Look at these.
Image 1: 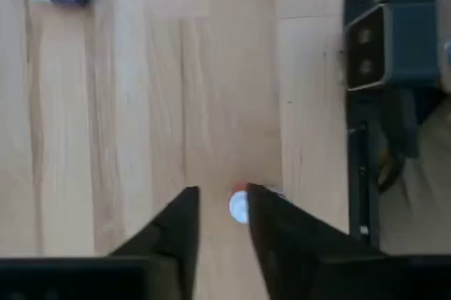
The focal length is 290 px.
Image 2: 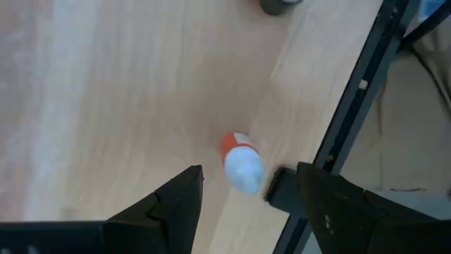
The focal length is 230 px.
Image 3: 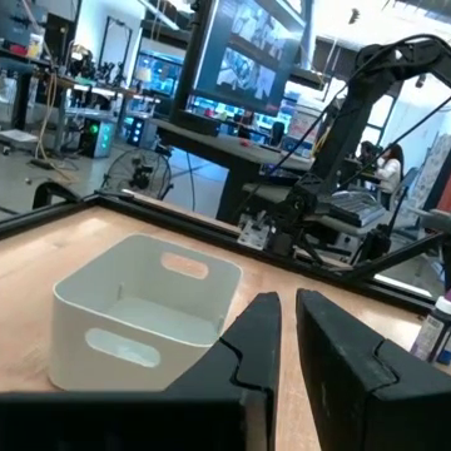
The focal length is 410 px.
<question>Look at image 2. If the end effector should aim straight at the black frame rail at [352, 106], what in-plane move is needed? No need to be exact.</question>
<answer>Right by 6 cm; up by 2 cm</answer>
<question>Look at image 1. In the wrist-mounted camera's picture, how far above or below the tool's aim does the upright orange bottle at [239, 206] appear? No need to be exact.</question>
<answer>Down by 4 cm</answer>
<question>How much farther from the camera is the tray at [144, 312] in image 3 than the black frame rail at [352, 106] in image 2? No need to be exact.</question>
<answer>33 cm</answer>
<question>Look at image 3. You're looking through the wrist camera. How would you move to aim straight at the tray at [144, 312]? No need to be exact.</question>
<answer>Left by 13 cm; down by 19 cm</answer>
